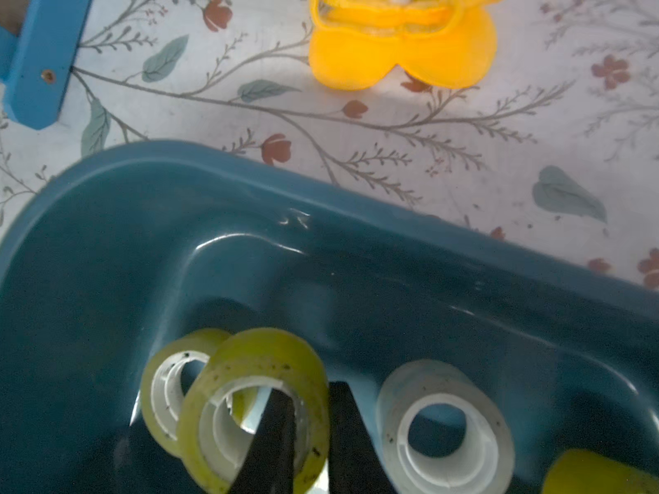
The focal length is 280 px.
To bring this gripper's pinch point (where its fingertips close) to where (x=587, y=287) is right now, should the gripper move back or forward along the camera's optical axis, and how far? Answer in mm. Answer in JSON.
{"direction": "back", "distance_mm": 34}

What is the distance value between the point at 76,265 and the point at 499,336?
160 mm

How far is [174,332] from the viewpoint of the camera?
0.13m

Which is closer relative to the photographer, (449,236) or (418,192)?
(449,236)

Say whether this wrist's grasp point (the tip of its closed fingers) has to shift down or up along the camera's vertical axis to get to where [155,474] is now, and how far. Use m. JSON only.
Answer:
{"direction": "down", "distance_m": 0.050}

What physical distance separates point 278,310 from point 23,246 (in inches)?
3.43

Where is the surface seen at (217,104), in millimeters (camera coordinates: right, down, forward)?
(-57, -67, 136)

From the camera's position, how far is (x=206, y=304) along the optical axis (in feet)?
0.42

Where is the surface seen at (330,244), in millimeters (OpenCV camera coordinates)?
(0, -1, 123)

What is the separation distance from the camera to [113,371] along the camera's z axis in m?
0.11

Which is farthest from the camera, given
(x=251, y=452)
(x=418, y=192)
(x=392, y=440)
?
(x=418, y=192)

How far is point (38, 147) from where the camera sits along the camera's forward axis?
13.8 cm

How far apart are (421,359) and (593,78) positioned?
13.8cm

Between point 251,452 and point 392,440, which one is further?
point 392,440

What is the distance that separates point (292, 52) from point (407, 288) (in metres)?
0.12

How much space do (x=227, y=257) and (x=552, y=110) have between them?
0.16m

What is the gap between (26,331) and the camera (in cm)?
7.6

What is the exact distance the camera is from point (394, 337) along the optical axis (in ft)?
0.41

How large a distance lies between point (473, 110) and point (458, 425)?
0.13 metres

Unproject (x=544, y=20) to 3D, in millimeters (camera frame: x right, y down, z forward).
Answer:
(97, -96, 131)

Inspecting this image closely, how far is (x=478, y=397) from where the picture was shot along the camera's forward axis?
0.351 ft

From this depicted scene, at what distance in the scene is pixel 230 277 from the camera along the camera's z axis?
0.13 m

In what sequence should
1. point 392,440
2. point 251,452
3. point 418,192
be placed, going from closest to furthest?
point 251,452
point 392,440
point 418,192

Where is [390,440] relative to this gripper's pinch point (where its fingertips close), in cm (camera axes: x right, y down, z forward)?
(2.9, 1.9, 1.1)

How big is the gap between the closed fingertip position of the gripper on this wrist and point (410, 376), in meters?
0.04

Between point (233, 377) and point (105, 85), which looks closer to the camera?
point (233, 377)

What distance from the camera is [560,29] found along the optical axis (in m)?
0.13
